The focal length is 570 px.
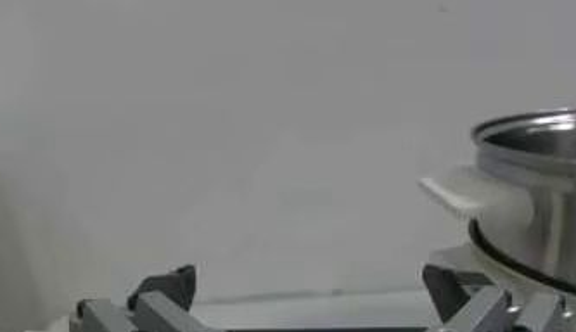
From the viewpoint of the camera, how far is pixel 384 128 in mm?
664

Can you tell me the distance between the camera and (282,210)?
0.682m

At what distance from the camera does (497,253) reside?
0.369 metres

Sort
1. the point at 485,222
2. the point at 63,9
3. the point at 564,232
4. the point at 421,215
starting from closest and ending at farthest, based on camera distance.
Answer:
the point at 564,232, the point at 485,222, the point at 63,9, the point at 421,215

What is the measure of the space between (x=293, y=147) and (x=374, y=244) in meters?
0.153

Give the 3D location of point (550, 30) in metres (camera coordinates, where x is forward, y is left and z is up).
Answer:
(0.644, -0.298, 0.154)

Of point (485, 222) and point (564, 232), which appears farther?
point (485, 222)

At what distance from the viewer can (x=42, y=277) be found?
695mm

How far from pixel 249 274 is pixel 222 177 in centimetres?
12.4

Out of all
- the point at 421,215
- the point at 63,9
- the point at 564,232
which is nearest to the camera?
the point at 564,232

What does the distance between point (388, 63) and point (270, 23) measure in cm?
14.1

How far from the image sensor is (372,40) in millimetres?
643

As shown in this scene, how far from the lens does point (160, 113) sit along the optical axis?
2.152 feet

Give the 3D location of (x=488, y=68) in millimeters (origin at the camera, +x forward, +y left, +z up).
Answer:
(652, -229, 112)

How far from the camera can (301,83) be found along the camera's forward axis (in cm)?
65.2

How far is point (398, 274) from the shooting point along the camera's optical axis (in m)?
0.699

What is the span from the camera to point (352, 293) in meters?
0.689

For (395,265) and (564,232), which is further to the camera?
(395,265)

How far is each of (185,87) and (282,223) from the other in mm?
197

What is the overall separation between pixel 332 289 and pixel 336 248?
5.2cm

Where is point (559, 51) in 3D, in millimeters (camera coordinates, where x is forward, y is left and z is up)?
(649, -309, 131)

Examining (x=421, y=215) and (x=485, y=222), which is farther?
(x=421, y=215)

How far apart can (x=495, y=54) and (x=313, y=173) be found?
0.248 meters
